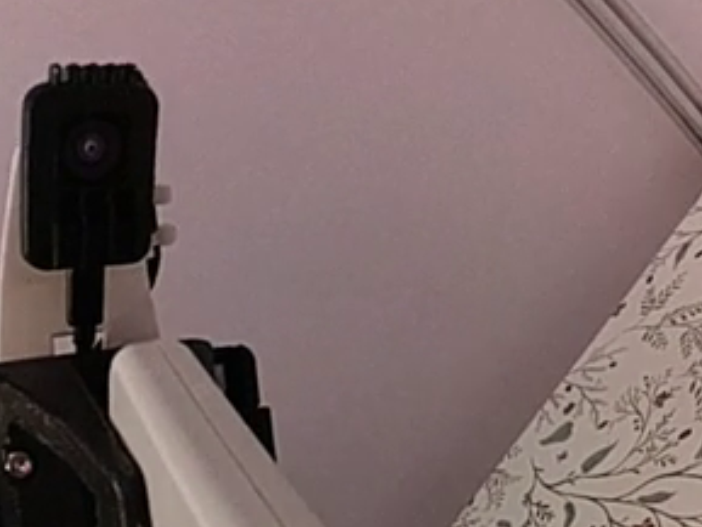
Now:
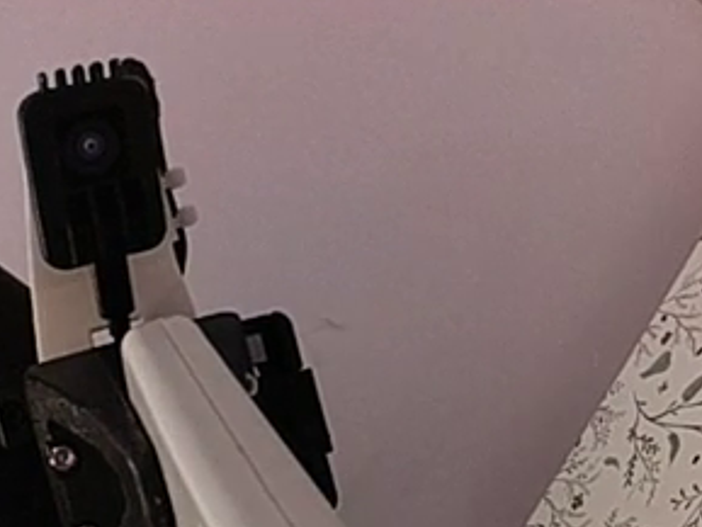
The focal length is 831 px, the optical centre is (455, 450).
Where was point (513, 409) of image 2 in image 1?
[409, 462]
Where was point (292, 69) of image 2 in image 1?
[236, 97]
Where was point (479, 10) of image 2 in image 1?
[427, 64]
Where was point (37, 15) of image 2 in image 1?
out of view
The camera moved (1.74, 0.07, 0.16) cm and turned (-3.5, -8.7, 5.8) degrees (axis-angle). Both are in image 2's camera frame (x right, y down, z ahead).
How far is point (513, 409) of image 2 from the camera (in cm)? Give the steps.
In image 1: (409, 462)
Lens distortion: small
Without the rotation = (409, 462) rotated by (3.5, 8.7, -5.8) degrees = (534, 409)
Disparity in x = 534 − 513 = 21 px
Pixels from centre = 534 − 455 = 79 px
Depth = (focal length × move right − pixels from centre × move ahead) ÷ disparity = (831 × 1.74 − 79 × 0.16) ÷ 21 = (1445.94 − 12.64) ÷ 21 = 1433.3 ÷ 21 = 68.3 cm
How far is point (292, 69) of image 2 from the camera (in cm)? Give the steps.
In image 1: (236, 97)
Lens distortion: too large to triangulate
Depth by eye ≈ 57.3 cm
